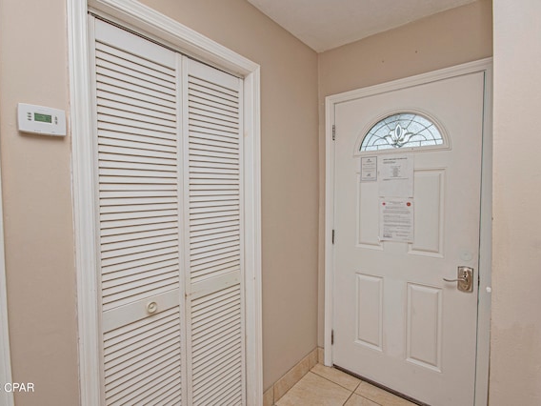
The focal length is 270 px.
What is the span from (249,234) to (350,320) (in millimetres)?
1131

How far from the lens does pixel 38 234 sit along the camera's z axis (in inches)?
34.5

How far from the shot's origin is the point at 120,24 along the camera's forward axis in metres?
1.11

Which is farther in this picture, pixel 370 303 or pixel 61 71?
pixel 370 303

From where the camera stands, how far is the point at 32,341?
2.85 feet

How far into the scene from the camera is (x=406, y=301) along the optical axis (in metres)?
1.86

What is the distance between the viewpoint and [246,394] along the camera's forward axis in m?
1.69

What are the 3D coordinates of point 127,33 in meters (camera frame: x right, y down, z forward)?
(-0.60, -0.71, 1.13)

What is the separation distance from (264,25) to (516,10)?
1313 mm

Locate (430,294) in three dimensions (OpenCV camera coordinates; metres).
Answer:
(1.05, 0.60, 1.77)

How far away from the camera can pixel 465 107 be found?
64.4 inches

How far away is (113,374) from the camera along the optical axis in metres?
1.10

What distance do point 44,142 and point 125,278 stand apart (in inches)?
23.3

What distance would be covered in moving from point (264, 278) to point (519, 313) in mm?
1244

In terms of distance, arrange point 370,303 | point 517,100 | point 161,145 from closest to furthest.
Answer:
point 517,100 → point 161,145 → point 370,303

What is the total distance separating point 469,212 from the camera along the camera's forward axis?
1.64 m

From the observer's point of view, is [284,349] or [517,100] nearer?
[517,100]

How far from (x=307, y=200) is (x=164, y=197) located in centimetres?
118

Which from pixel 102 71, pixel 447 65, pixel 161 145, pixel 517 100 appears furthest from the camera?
pixel 447 65

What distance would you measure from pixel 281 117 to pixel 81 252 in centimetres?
140

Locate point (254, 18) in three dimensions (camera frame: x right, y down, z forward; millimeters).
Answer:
(-96, -1129, 1658)

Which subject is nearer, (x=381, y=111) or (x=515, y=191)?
(x=515, y=191)

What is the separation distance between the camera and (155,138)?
1231mm
